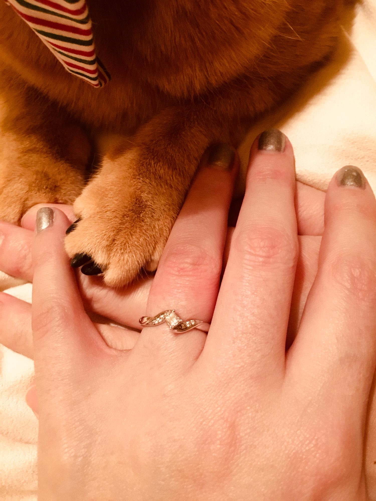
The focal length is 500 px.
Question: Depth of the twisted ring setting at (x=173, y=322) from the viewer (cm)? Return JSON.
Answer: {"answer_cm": 14}

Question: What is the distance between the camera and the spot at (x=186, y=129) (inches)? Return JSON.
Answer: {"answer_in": 7}

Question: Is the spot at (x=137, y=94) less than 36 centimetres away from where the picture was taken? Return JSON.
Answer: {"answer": true}

